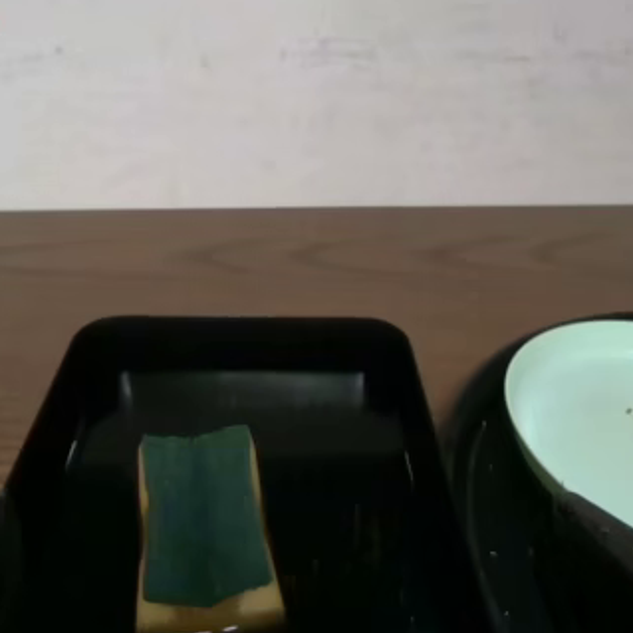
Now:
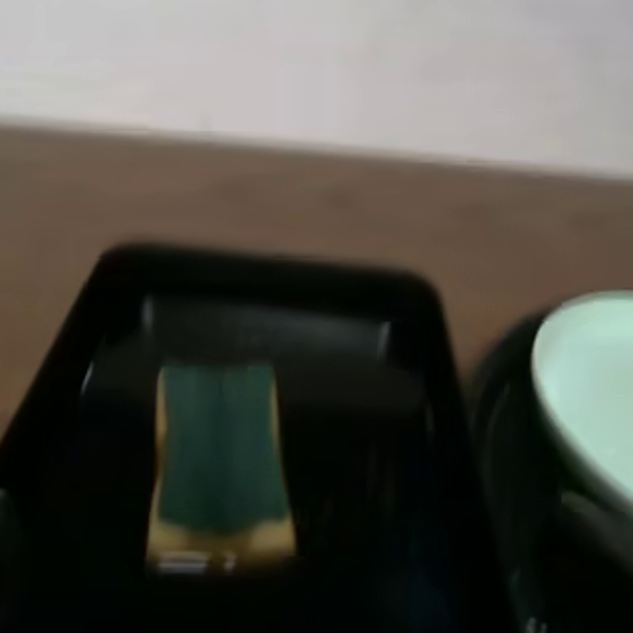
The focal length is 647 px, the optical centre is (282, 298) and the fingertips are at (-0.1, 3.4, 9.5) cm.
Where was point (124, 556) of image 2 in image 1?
out of view
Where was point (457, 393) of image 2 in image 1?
[431, 433]
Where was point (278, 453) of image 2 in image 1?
[261, 514]
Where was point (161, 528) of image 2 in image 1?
[148, 606]
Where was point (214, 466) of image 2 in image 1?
[197, 533]
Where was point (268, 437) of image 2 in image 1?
[250, 498]
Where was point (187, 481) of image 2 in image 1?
[171, 552]
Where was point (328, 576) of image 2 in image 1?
out of view
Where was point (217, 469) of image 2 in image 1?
[200, 536]
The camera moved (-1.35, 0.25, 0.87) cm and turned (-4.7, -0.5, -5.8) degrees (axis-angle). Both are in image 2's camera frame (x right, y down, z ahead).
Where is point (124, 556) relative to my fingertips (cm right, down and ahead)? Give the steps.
Match in image 1: out of view, so can't triangulate
Depth by eye ≈ 25.0 cm
Right of the camera = (x − centre x) × depth ÷ focal length = (124 − 282) × 25.0 ÷ 647 = -6.1 cm
Down from the camera = (y − centre y) × depth ÷ focal length = (556 − 298) × 25.0 ÷ 647 = 10.0 cm
Offset = (right, down, depth) − fingertips = (-6.1, 10.0, 25.0) − (-0.1, 3.4, 9.5) = (-6.0, 6.6, 15.5) cm
If I closed now, would that point be between the fingertips? no
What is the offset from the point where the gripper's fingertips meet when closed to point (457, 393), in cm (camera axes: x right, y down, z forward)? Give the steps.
Match in image 1: (431, 433)
Lens distortion: small
With the camera's turn undone = (431, 433) rotated by (4.7, 0.5, 5.8) degrees = (423, 393)
Shift in x = 423 − 457 = -34 px
Pixels from centre = 423 − 282 = 141 px
Depth = (focal length × move right − pixels from centre × move ahead) ÷ shift = (647 × (-1.35) − 141 × 0.87) ÷ (-34) = (-873.45 − 122.67) ÷ (-34) = -996.12 ÷ (-34) = 29.3 cm
Right of the camera = (x − centre x) × depth ÷ focal length = (457 − 282) × 29.3 ÷ 647 = 7.9 cm
Down from the camera = (y − centre y) × depth ÷ focal length = (393 − 298) × 29.3 ÷ 647 = 4.3 cm
Offset = (right, down, depth) − fingertips = (7.9, 4.3, 29.3) − (-0.1, 3.4, 9.5) = (8.0, 0.9, 19.8) cm
If I closed now, would that point be between the fingertips? no
